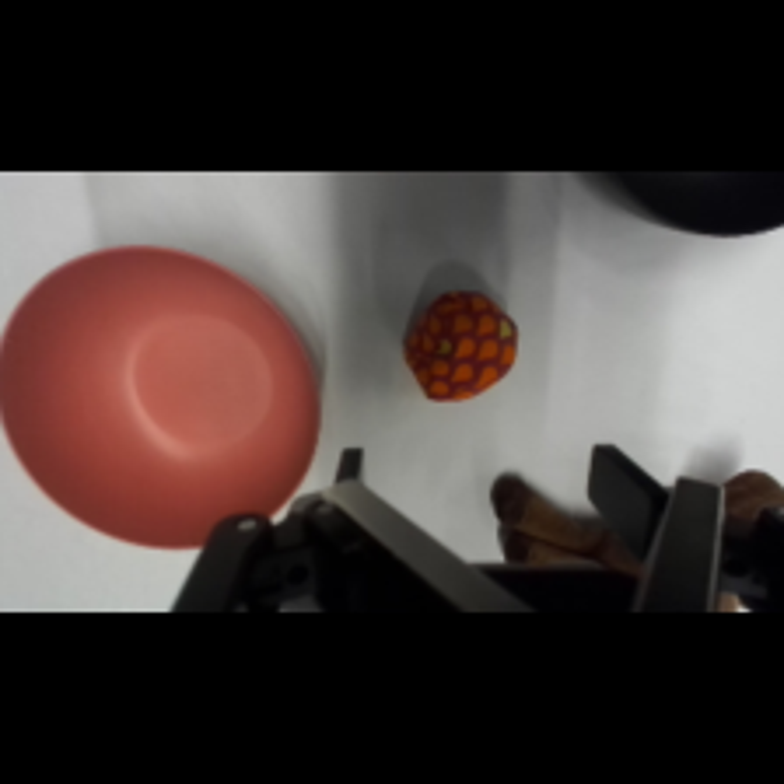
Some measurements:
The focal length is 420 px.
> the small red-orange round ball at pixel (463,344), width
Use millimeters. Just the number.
66
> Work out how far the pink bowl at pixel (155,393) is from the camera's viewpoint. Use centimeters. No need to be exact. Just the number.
29
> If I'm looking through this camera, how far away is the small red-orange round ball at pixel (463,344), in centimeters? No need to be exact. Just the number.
24
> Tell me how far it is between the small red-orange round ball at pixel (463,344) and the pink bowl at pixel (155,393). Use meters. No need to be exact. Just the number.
0.21
